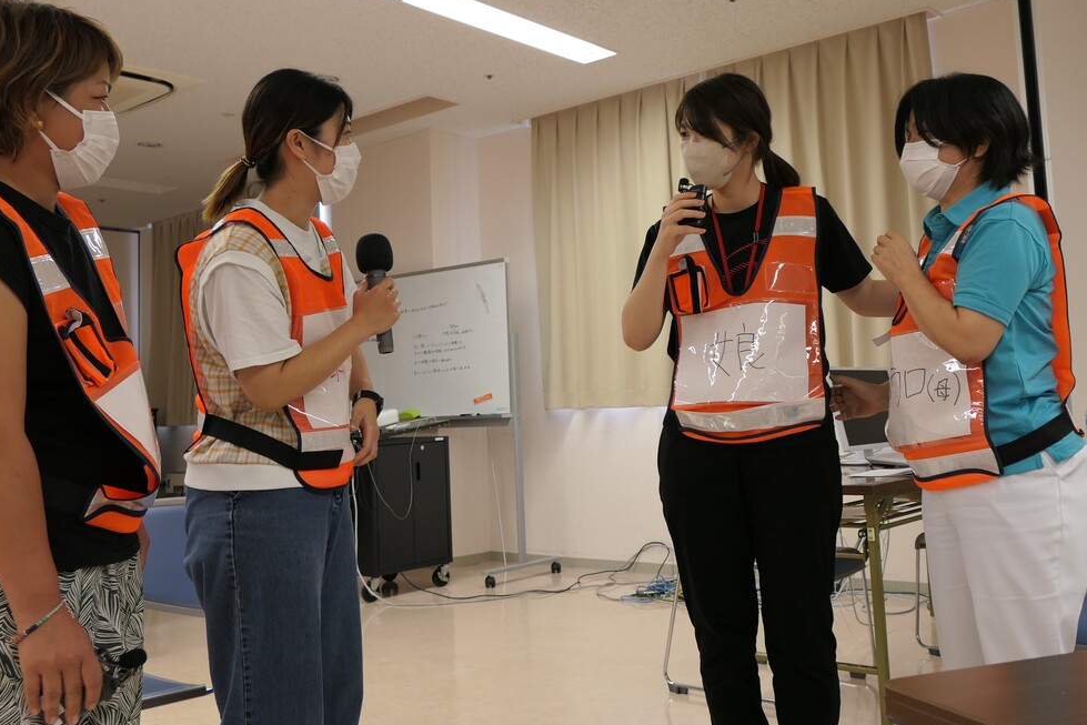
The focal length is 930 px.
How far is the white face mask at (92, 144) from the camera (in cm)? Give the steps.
Edge pixels: (61, 97), (61, 190)
Actual span across the line of sight ≈ 13.6 cm
Apparent span = 190 − 97 = 93 px
Depth = focal length × actual span / apparent span = 930 × 13.6 / 93 = 136.0 cm
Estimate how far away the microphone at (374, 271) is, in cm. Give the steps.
Edge pixels: (377, 233), (379, 352)
Actual span across the line of sight ≈ 21.5 cm
Apparent span = √((379 − 377)² + (352 − 233)²) = 119 px
Depth = focal length × actual span / apparent span = 930 × 21.5 / 119 = 168.0 cm
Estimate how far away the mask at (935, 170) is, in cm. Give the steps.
Edge pixels: (901, 155), (953, 183)
Actual span across the line of sight ≈ 11.4 cm
Apparent span = √((953 − 901)² + (183 − 155)²) = 59 px
Depth = focal length × actual span / apparent span = 930 × 11.4 / 59 = 179.7 cm
